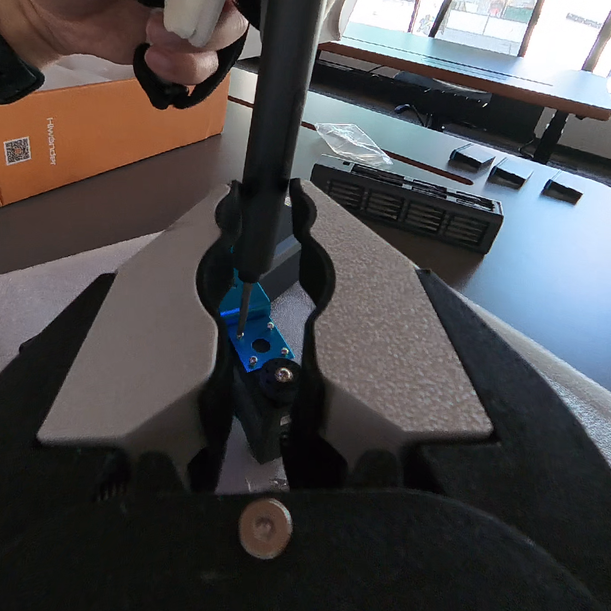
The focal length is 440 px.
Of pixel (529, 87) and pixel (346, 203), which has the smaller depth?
pixel (346, 203)
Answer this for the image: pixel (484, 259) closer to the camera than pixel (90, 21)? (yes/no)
no
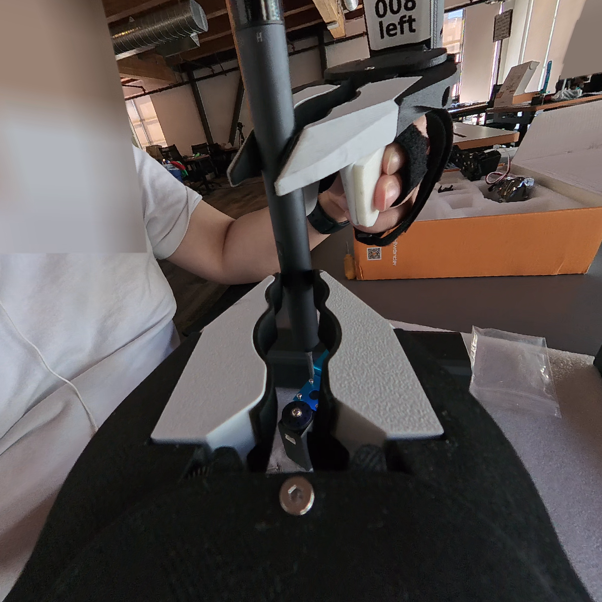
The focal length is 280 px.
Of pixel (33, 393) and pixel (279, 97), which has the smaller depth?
pixel (279, 97)
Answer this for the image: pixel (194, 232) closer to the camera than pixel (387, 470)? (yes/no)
no
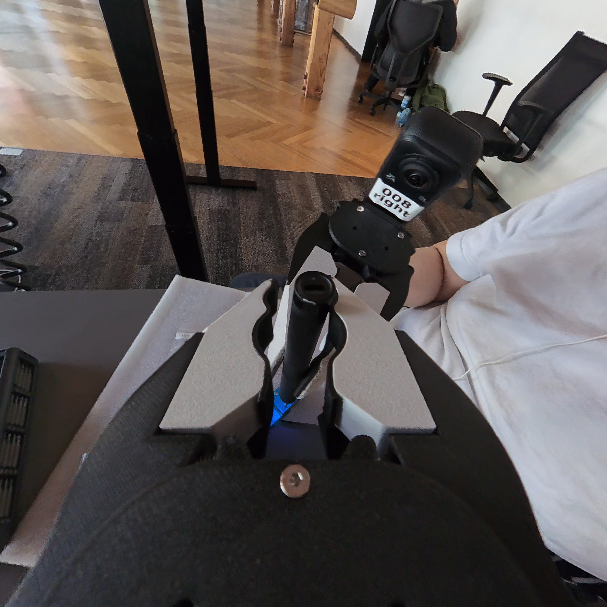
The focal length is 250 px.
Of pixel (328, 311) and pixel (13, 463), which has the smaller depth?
pixel (328, 311)
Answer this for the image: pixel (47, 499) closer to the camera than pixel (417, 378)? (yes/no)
no
